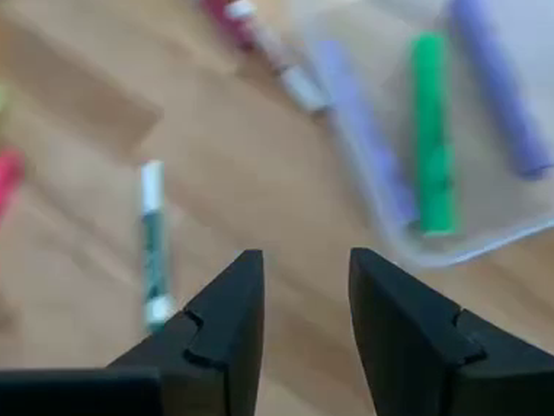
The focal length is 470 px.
Where's the purple marker at 530,156 relative to the claw, left or right?
right
Report the distance the purple marker at 530,156 lies ahead of the fingertips along the gripper's heading. In millimeters, please.
149 millimetres
